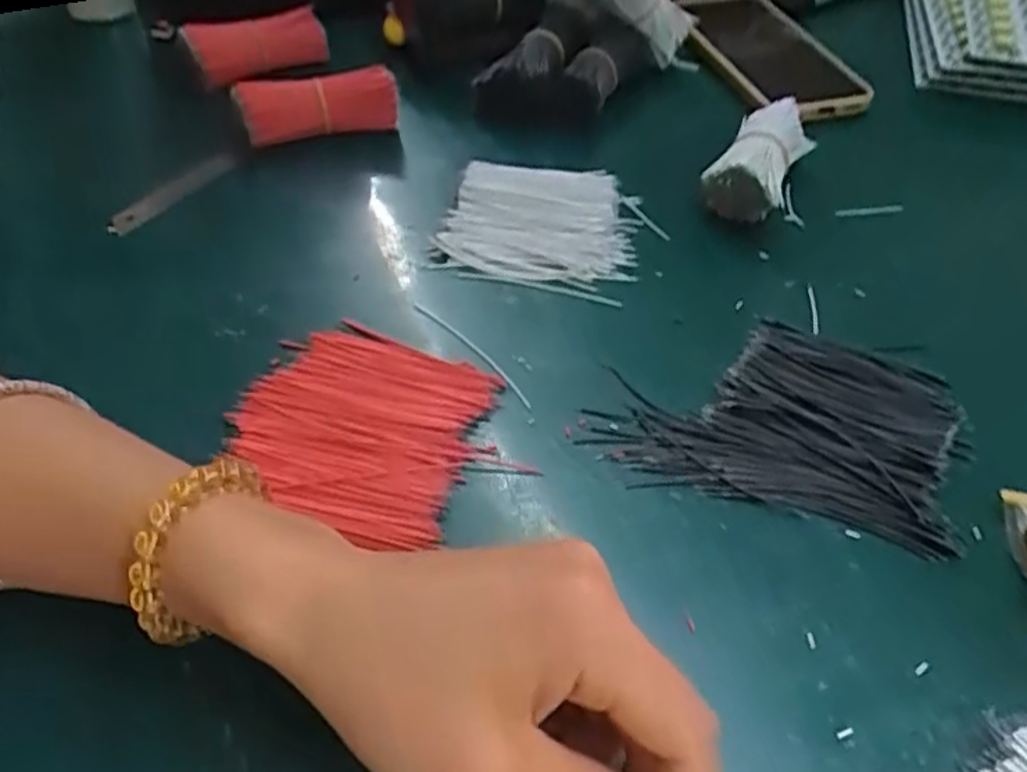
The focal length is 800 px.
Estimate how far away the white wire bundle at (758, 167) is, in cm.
45.9
